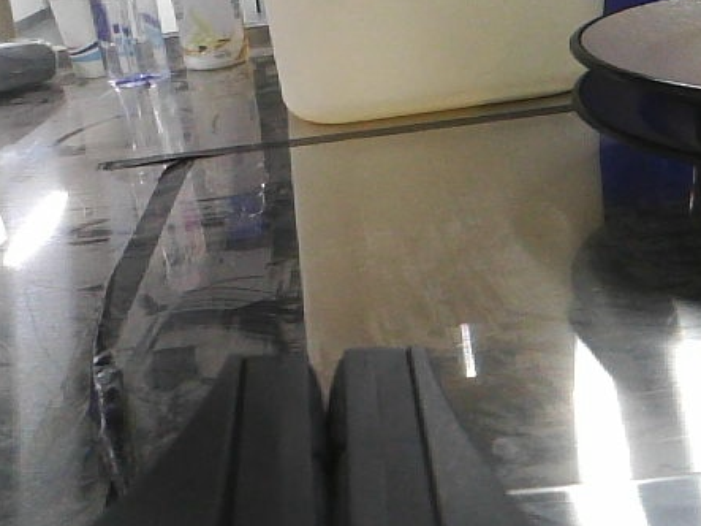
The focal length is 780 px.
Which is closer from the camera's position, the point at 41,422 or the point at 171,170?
the point at 41,422

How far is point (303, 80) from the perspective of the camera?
0.52m

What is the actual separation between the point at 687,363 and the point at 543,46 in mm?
307

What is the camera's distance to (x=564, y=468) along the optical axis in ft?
0.73

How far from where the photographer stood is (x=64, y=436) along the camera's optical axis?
257mm

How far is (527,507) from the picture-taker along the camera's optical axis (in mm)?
210

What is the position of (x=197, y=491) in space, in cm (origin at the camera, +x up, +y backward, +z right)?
(-2.4, -8.3, -1.6)

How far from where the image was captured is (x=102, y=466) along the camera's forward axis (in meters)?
0.24

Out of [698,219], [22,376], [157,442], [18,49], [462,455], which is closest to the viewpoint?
[462,455]

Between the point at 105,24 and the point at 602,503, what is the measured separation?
62.4cm

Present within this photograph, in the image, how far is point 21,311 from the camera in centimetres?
33.6

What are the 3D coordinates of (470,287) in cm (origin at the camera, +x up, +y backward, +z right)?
(-1.0, -31.6, 4.8)

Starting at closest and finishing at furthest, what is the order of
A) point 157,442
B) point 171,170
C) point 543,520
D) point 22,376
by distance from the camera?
point 543,520
point 157,442
point 22,376
point 171,170

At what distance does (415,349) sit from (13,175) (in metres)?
0.47

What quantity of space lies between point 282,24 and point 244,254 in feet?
0.67

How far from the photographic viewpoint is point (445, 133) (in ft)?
1.60

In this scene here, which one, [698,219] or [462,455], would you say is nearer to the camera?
[462,455]

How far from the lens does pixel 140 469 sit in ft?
0.79

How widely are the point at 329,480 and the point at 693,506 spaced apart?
155 mm

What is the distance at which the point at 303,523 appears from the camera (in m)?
0.08

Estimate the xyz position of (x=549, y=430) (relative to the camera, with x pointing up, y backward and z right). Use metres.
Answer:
(-0.049, -0.238, 0.059)

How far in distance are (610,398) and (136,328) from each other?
7.04 inches
